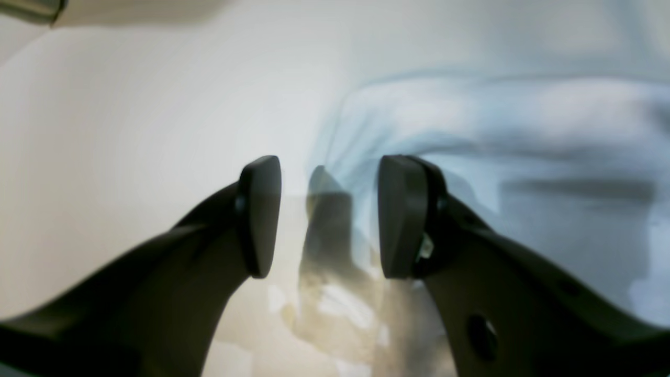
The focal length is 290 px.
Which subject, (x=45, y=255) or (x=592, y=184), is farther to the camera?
(x=45, y=255)

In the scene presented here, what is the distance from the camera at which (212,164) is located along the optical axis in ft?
0.523

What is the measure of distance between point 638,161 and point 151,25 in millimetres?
253

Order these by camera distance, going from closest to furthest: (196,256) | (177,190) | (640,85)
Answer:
1. (196,256)
2. (640,85)
3. (177,190)

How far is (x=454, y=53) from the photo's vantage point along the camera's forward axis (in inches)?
4.98

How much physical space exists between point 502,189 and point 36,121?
29.7cm

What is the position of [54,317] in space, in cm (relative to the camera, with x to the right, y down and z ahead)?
(-4.6, 2.0, 4.5)

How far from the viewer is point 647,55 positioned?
108mm

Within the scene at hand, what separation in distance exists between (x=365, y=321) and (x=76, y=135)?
21.8cm

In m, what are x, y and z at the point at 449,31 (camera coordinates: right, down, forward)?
(0.049, -0.072, 0.127)

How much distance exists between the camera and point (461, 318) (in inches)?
3.04

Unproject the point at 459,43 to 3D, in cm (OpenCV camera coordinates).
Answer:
(5.3, -6.6, 12.6)

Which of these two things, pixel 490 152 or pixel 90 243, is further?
pixel 90 243

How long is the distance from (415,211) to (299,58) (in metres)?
0.107

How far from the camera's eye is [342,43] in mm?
140

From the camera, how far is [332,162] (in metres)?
0.140

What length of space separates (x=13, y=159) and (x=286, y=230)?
0.223 m

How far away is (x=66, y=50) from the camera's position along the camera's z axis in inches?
7.39

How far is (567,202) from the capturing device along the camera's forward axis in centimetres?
11.6

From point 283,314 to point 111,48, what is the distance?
19.5 centimetres

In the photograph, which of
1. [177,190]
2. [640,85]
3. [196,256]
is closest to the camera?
[196,256]

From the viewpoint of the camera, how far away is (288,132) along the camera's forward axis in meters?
0.147
